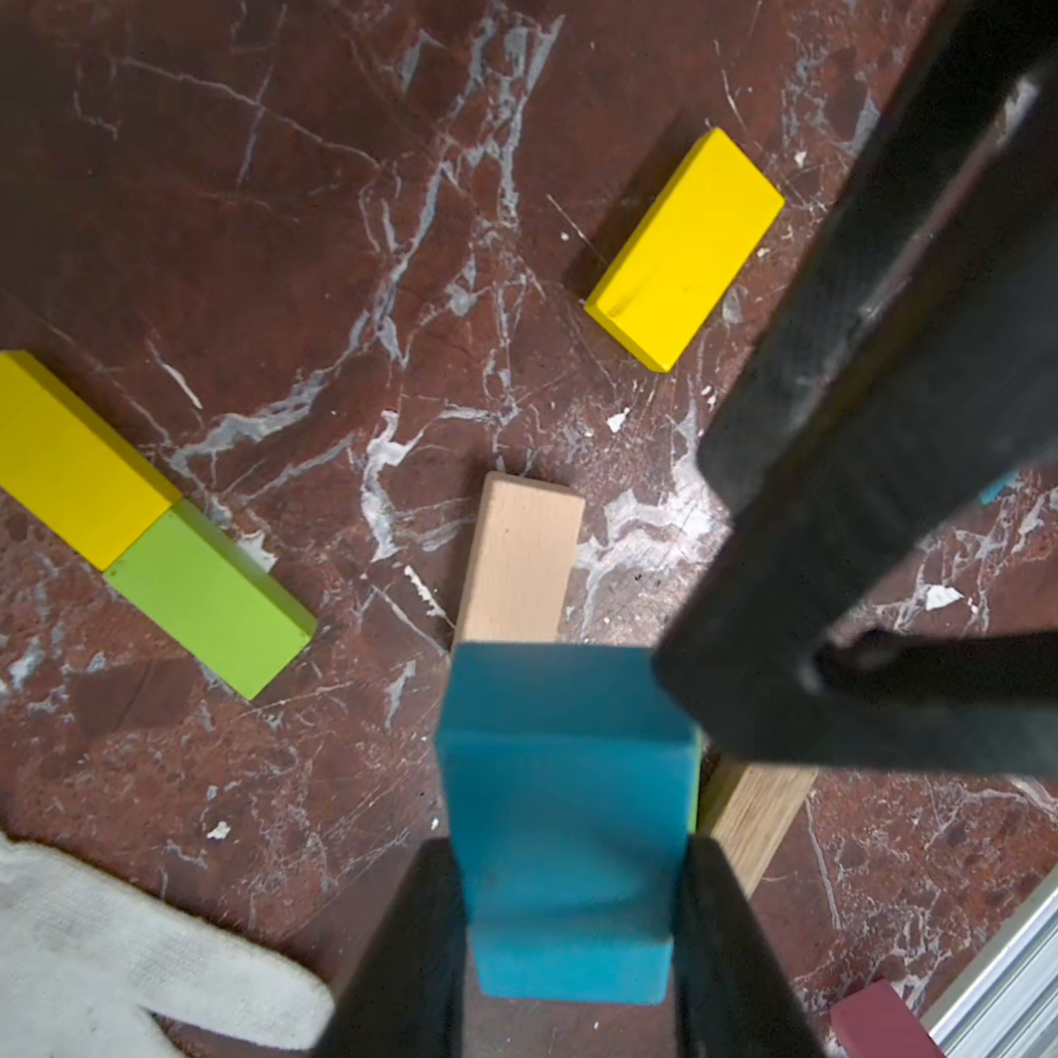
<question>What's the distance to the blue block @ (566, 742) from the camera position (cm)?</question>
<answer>7.3 centimetres, roughly.</answer>
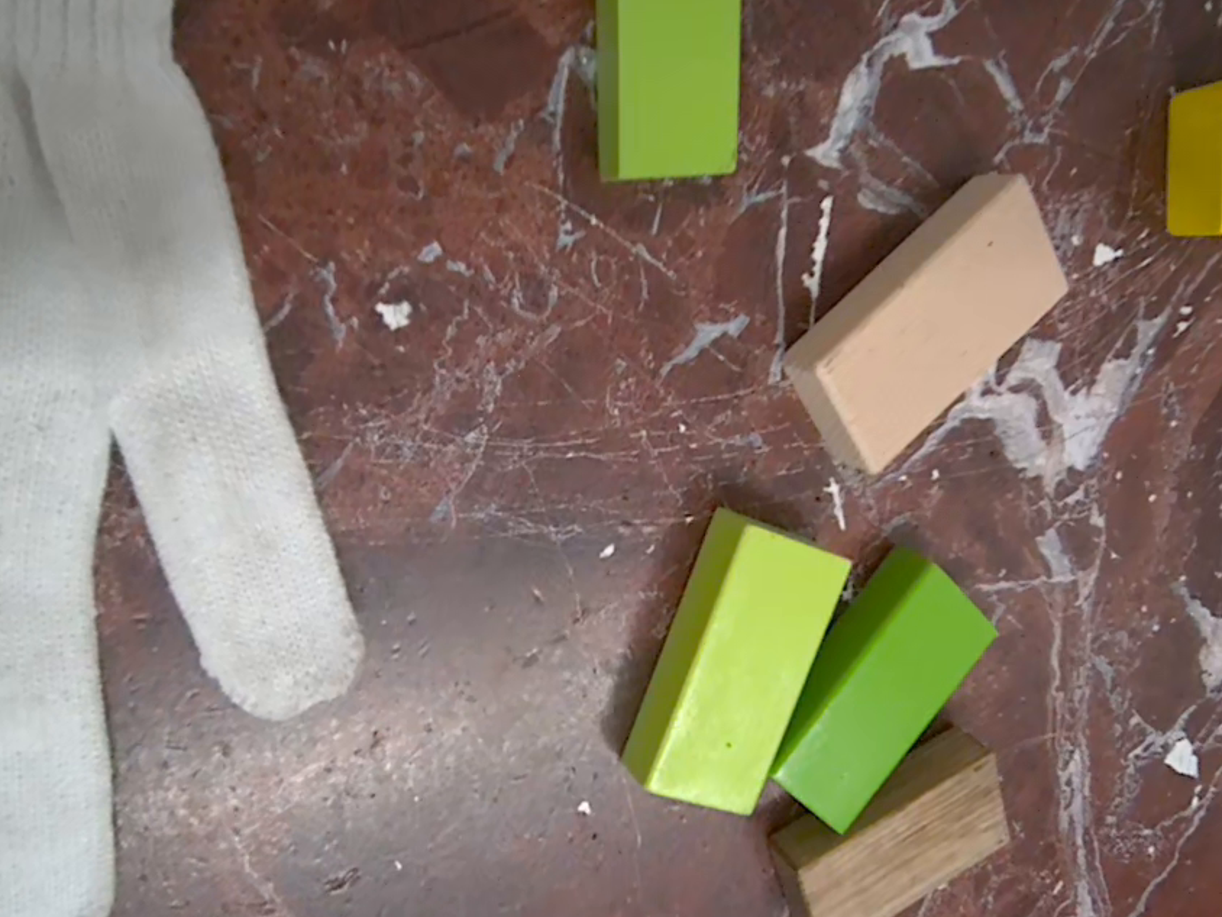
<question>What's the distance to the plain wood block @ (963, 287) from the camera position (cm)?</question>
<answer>20.6 centimetres, roughly.</answer>
